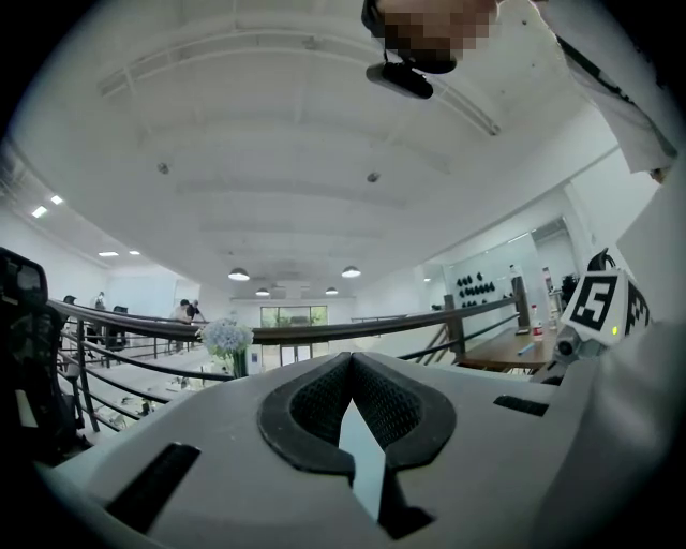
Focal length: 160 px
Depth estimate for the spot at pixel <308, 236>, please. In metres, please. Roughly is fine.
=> Maybe 4.34 m.
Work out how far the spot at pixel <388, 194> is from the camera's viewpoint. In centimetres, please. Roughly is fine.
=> Roughly 328 cm.
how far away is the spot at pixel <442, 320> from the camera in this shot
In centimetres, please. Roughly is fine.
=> 98 cm.
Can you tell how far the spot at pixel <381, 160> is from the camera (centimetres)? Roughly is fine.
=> Approximately 246 cm.
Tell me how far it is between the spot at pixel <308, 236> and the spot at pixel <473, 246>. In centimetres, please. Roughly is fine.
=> ~424 cm
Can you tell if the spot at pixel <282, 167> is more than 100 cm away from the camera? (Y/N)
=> Y
